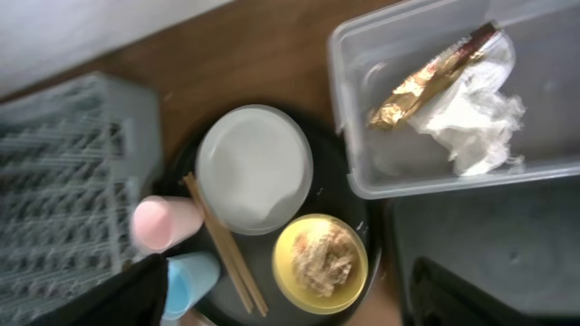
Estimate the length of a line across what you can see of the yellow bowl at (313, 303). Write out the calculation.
Real size: about 12.4 cm
Opposite edges: (273, 263), (367, 263)
Size in pixels = 367 - 273 = 94 px
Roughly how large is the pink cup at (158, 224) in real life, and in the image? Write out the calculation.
Real size: about 10.1 cm
Opposite edges: (131, 224), (201, 224)
Size in pixels = 201 - 131 = 70 px
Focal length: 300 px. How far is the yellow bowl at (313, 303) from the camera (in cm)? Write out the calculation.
Depth = focal length * real size / size in pixels = 300 * 12.4 / 94 = 39.6 cm
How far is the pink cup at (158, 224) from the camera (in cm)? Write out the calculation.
Depth = focal length * real size / size in pixels = 300 * 10.1 / 70 = 43.3 cm
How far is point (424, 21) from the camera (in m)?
0.310
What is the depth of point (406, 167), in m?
0.375
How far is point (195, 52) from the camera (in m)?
0.504
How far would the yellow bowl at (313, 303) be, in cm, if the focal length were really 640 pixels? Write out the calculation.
Depth = focal length * real size / size in pixels = 640 * 12.4 / 94 = 84.4 cm
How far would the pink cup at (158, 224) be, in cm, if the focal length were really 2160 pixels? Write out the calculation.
Depth = focal length * real size / size in pixels = 2160 * 10.1 / 70 = 311.7 cm
